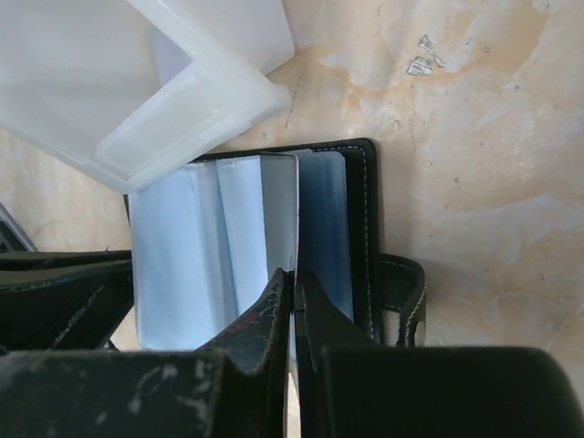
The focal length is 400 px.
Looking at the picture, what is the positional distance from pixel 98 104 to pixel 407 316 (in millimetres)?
174

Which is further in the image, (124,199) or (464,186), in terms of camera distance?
(124,199)

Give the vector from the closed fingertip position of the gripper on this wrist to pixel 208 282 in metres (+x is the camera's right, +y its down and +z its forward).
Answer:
(-0.043, 0.010, 0.047)

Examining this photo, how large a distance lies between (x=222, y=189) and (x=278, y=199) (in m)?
0.038

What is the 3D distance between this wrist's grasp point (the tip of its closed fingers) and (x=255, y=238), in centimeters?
3.3

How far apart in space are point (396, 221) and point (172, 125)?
90 millimetres

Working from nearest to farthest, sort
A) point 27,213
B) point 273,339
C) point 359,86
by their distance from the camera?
1. point 273,339
2. point 359,86
3. point 27,213

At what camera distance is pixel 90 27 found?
0.654ft

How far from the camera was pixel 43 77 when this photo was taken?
7.11 inches

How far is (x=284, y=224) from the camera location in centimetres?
16.0

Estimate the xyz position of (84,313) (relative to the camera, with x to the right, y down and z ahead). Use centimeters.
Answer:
(-11.1, 5.1, 21.5)

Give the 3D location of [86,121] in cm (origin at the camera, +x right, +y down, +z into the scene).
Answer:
(-9.7, -4.6, 19.0)

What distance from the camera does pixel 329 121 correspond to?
0.149 m

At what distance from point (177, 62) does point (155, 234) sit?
90mm

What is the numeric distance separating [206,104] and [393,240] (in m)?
0.080

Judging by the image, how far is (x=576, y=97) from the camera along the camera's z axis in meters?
0.096

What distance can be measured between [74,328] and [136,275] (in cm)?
4.1

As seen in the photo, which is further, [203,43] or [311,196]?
[311,196]

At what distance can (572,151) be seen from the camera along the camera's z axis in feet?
0.324

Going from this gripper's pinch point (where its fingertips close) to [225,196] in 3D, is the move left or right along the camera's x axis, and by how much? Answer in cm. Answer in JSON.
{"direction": "left", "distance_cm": 3.3}

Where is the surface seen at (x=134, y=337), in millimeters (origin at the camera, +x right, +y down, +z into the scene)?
(-121, 91, 306)

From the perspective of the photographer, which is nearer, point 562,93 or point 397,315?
point 562,93

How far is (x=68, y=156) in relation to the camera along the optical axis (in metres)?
0.183

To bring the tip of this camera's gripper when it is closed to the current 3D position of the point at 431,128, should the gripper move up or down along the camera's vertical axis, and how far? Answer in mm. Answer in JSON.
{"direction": "up", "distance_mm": 50}

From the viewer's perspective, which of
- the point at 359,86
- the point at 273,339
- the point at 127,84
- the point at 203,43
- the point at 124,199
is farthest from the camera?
the point at 124,199

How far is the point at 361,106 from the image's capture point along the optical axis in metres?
0.139

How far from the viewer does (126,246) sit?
0.287 metres
